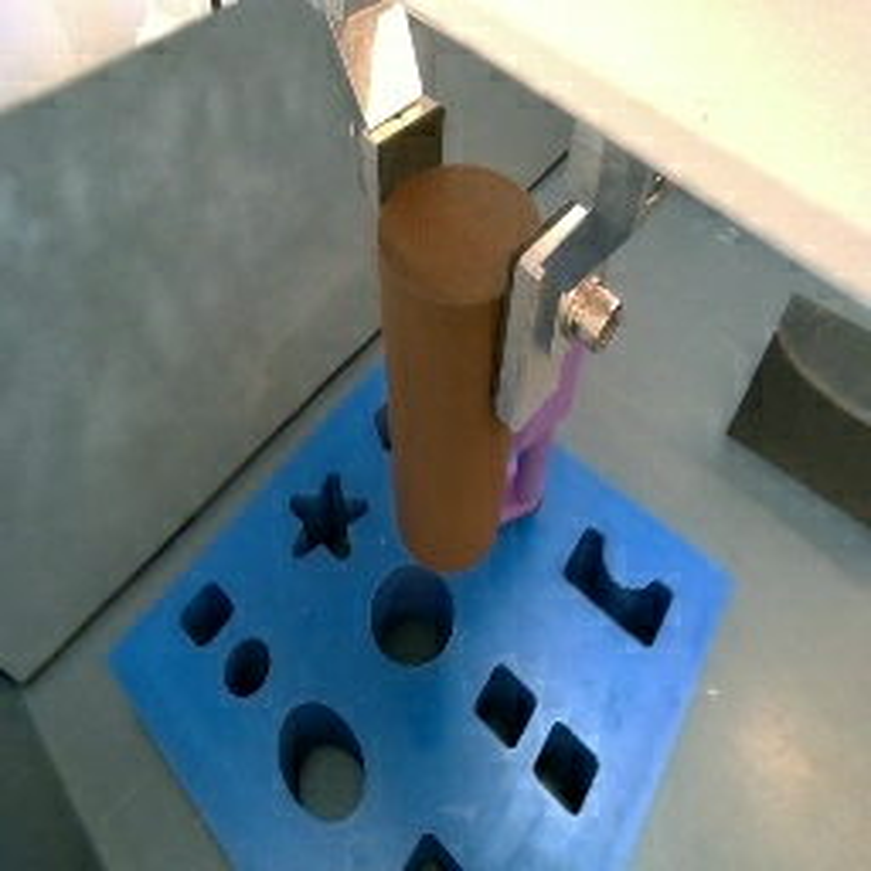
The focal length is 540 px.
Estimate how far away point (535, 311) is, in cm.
11.0
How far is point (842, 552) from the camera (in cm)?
34.0
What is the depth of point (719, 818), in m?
0.267
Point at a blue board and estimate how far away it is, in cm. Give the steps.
Pixel: (542, 733)
Opposite edges: (190, 569), (661, 773)
Apparent size = √((661 − 190)² + (773 − 569)²) = 513 px
Real size ≈ 24.2 cm
Depth = focal length × real size ÷ apparent size = 540 × 24.2 ÷ 513 = 25.5 cm
